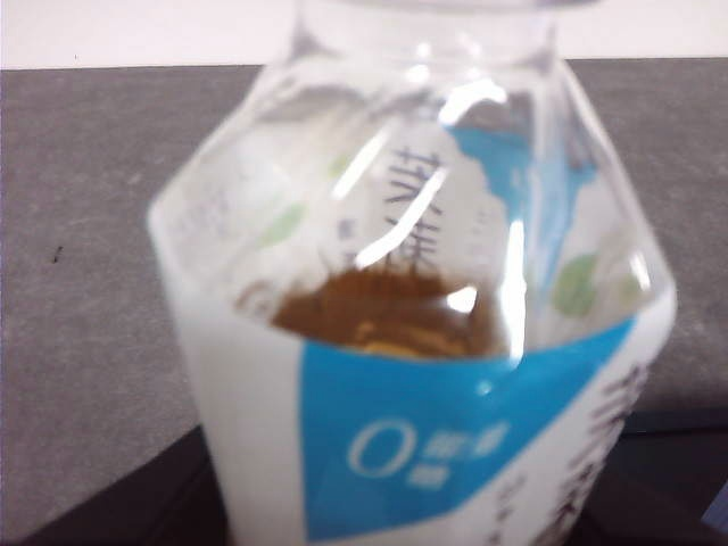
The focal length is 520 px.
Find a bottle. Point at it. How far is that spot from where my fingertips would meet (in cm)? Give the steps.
Where the fingertips would meet: pixel (376, 397), depth: about 12.3 cm
Bottle: pixel (421, 287), depth: about 25.7 cm
Ahead = object depth - fingertip depth = 25.7 - 12.3 = 13.4 cm
Right of the fingertips: about 2.3 cm
Down from the fingertips: about -2.3 cm
Straight-line distance = sqrt(ahead^2 + right^2 + down^2) = sqrt(13.4^2 + 2.3^2 + (-2.3)^2) = 13.8 cm
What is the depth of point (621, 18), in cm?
54.5
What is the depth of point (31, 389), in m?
0.26
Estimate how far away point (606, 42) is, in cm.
56.2
